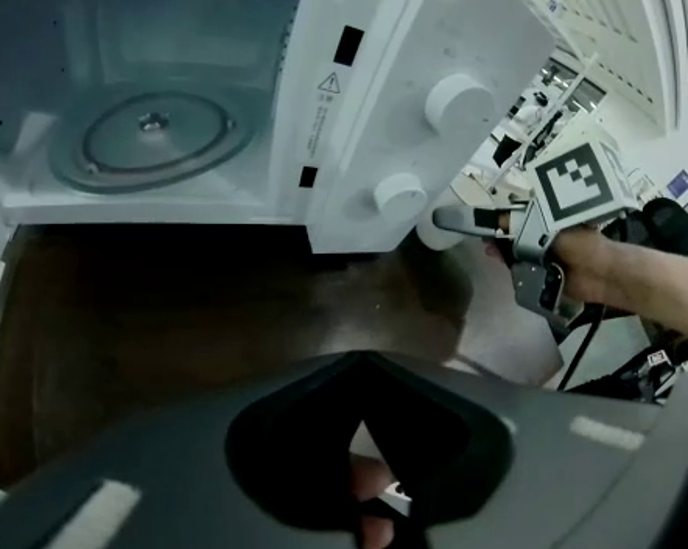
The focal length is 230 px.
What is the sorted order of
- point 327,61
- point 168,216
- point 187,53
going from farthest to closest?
point 187,53 > point 168,216 > point 327,61

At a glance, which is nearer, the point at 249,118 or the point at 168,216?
the point at 168,216

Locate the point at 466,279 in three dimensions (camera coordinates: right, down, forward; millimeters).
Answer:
(162, 9, 291)

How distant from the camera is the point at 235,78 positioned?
0.842 feet

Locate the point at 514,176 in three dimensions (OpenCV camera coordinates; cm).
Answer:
(310.4, -172.2, 340.3)

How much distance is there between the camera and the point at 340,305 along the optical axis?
0.218 meters

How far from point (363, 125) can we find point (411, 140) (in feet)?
0.103

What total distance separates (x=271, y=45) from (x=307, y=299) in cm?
33.8

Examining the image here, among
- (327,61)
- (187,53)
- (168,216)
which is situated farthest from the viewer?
(187,53)

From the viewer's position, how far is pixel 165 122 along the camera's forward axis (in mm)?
195

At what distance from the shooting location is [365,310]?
8.81 inches

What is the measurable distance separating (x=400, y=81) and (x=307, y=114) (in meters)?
0.062

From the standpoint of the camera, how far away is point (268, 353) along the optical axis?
179 mm

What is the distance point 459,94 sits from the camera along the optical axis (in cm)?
8.7

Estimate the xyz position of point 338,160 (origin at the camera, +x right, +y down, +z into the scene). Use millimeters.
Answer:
(-4, -75, 144)

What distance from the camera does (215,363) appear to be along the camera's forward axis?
0.163 metres

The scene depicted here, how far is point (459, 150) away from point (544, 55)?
8.1 centimetres

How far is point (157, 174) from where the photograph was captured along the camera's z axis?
0.166m

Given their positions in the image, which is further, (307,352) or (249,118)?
(249,118)

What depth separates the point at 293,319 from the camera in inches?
7.80

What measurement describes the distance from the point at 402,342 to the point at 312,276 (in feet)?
0.351

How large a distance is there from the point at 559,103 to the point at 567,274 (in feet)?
6.840

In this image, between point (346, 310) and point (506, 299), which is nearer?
point (346, 310)
